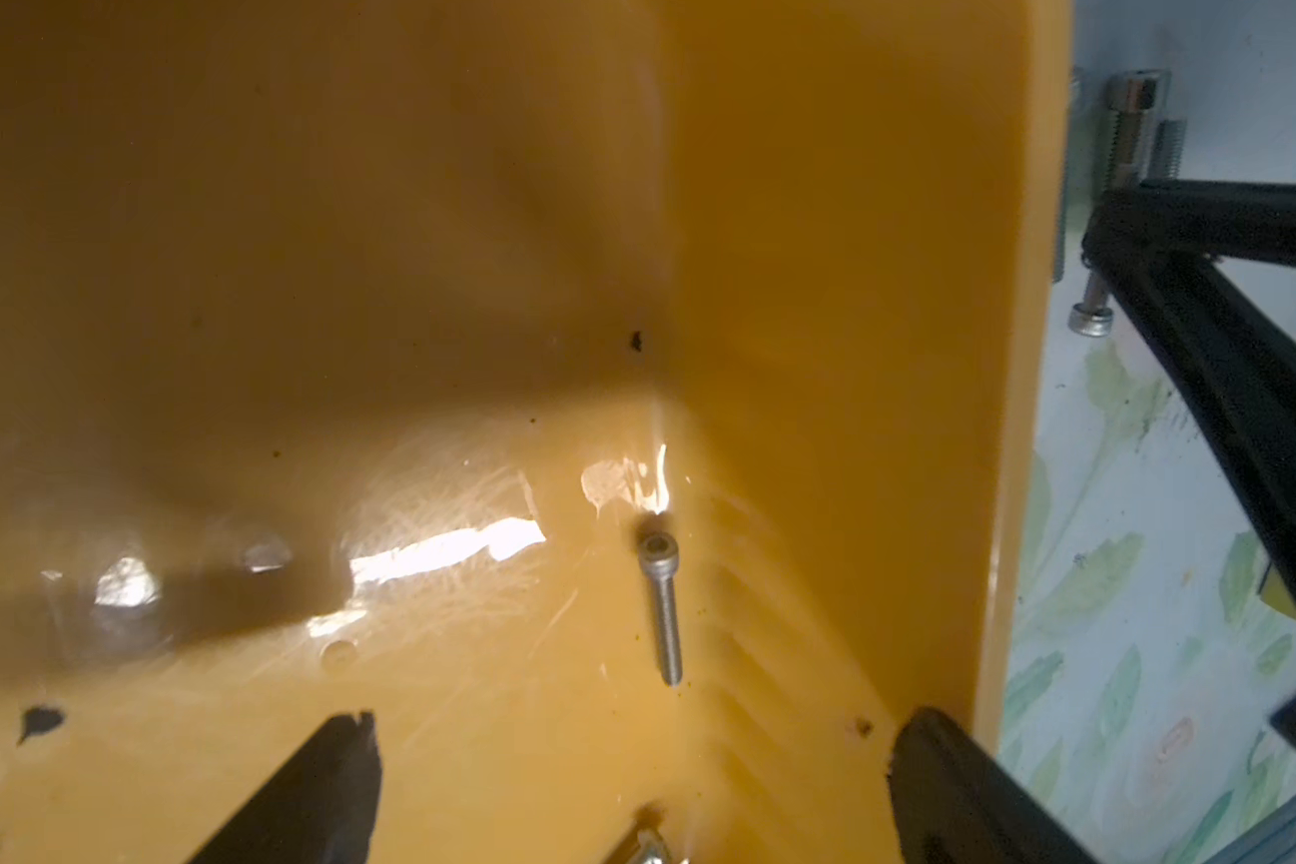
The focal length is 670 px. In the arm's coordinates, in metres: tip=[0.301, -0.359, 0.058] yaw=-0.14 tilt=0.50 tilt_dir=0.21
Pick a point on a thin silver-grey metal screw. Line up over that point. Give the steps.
Thin silver-grey metal screw: pixel (656, 545)
Spot straight below the gripper: (534, 560)
Offset right in the picture ≈ 0.026 m
Offset up in the picture ≈ -0.004 m
Picture right, in the arm's axes = (cos(yaw), sin(yaw)) = (cos(-0.14), sin(-0.14)) = (0.990, -0.140)
Picture up, in the arm's axes = (-sin(yaw), cos(yaw)) = (0.140, 0.990)
Move = offset right × picture right + offset up × picture up = 0.026 × (0.990, -0.140) + (-0.004) × (0.140, 0.990) = (0.025, -0.008) m
Target = tip + move = (0.301, -0.359) + (0.025, -0.008) = (0.326, -0.367) m
Distance to move = √(0.025² + (-0.008)²) = 0.026 m
Lined up before the move (within 0.02 m)? 0.026 ≥ 0.02, so no
